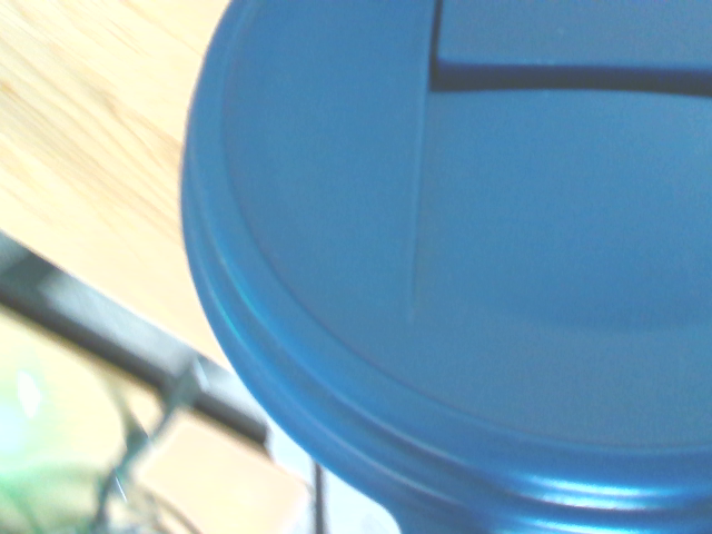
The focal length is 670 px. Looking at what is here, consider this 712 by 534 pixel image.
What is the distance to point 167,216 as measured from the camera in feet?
1.312

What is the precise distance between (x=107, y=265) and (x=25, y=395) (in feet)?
0.833

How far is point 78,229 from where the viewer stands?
39.9 centimetres

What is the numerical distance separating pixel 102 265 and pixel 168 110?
0.337 feet

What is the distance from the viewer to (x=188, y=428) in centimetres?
55.6

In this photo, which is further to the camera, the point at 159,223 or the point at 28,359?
the point at 28,359

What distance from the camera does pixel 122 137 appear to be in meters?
0.383

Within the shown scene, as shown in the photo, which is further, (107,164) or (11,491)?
(11,491)

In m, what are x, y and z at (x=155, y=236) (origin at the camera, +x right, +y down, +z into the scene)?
(-0.121, -0.015, 0.404)

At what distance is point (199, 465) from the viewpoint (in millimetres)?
570

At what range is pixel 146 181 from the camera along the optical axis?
39.2cm

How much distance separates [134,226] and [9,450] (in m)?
0.329

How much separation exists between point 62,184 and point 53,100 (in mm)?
47

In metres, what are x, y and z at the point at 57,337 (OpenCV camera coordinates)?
(-0.260, 0.067, 0.589)

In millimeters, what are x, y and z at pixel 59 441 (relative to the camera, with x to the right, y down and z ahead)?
(-264, 160, 603)

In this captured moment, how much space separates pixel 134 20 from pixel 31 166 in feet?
0.333

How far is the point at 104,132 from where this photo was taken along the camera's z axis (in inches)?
15.04

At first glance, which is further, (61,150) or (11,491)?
(11,491)

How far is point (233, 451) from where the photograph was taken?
0.568 metres

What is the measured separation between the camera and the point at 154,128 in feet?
1.253

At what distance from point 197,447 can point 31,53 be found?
336mm
